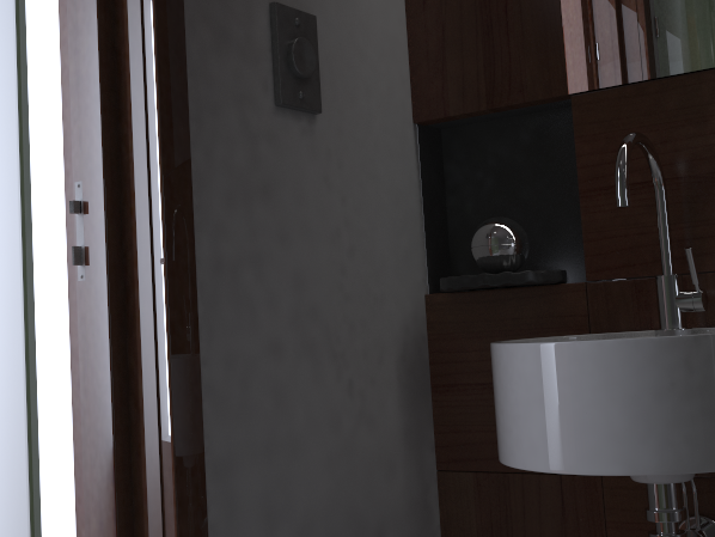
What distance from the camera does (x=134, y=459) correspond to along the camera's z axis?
4.67ft

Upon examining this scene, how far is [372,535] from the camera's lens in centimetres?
175

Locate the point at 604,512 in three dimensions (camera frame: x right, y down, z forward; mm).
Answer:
(404, 398, 1755)

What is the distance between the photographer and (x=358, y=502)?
1723mm

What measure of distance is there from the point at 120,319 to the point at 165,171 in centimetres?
21

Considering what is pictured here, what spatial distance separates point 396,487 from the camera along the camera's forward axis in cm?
182

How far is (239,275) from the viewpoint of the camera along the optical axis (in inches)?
60.0

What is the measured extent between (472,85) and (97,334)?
0.84m

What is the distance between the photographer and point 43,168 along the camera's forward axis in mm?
3233

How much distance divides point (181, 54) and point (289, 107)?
235 millimetres

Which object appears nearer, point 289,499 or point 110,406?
point 110,406

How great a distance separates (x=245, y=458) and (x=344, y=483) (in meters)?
0.25

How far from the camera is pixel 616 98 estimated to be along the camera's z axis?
1743 millimetres

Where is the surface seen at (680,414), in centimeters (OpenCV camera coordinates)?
(39, 18, 130)

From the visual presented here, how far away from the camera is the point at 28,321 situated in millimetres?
303

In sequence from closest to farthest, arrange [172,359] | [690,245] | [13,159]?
[13,159], [172,359], [690,245]

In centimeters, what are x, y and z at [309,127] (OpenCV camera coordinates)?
(-8, -23, 169)

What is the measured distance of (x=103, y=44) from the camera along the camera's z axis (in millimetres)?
1441

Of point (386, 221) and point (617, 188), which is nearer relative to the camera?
point (617, 188)

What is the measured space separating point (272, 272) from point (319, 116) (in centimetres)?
29

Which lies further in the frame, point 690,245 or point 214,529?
point 690,245

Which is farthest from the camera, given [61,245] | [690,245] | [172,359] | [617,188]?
[61,245]

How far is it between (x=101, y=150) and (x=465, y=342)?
77 cm
